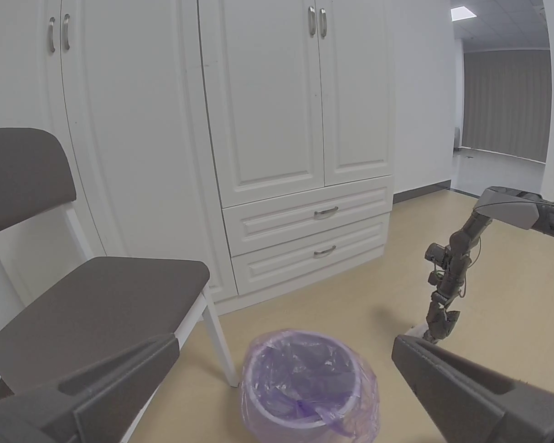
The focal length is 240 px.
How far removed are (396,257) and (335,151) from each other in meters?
0.696

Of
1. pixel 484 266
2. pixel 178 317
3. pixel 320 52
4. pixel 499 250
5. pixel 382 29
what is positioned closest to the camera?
pixel 178 317

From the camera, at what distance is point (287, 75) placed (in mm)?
694

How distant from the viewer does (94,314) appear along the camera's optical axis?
32.6cm

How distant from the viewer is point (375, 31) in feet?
2.447

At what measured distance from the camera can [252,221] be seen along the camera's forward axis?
817 millimetres

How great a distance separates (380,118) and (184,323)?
39.39 inches

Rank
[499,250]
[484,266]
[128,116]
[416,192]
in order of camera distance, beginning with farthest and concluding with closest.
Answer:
[416,192] → [499,250] → [484,266] → [128,116]

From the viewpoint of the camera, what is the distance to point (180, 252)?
750mm

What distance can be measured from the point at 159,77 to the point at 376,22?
2.791ft

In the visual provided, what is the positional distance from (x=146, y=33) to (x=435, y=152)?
2.380 m

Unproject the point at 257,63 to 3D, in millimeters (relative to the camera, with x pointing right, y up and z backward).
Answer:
(-61, 487, -644)

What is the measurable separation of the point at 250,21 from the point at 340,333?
1073 millimetres

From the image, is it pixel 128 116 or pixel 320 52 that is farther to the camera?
pixel 320 52

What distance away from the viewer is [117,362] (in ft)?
0.209

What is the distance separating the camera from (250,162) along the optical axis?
2.454 feet

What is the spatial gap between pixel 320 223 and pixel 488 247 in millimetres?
1136

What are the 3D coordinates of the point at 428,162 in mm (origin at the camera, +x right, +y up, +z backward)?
(1426, 560, -1950)

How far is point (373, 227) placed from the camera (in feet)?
3.552

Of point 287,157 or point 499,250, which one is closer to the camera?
point 287,157

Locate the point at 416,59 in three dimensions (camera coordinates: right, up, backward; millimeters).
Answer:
(1116, 1312, -1496)

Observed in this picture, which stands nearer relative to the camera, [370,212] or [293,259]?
[293,259]

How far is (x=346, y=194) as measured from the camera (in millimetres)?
943
